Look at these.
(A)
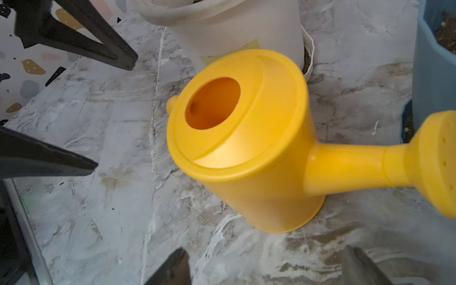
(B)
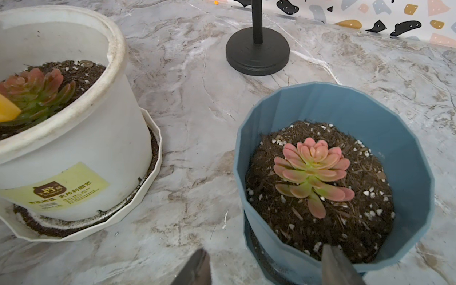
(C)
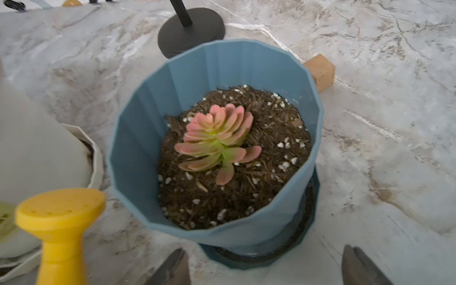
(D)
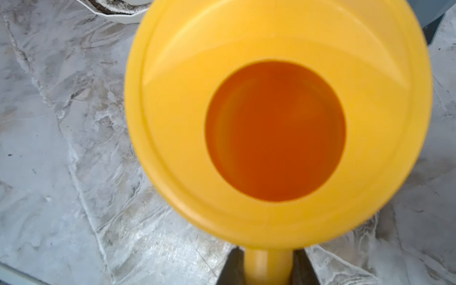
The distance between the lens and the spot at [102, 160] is 266 millimeters.
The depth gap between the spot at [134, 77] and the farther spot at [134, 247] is 179 millimeters.
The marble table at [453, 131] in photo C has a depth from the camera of 225 millimeters.
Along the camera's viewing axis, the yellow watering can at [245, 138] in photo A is 134 millimeters out.
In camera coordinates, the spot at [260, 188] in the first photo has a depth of 142 millimeters.
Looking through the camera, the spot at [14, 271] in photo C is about 276 millimeters away.
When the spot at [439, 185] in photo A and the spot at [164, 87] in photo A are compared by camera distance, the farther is the spot at [164, 87] in photo A.
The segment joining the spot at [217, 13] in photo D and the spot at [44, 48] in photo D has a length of 307 millimeters.
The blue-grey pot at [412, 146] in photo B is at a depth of 163 millimeters.
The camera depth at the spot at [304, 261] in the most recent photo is 68 millimeters.
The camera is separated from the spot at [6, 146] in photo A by 136 millimeters.
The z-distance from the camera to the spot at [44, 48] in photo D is 298 millimeters.
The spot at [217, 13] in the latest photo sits 68 millimeters from the camera.
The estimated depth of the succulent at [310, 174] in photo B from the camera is 189 millimeters.
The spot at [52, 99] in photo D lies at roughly 287 millimeters from the camera.
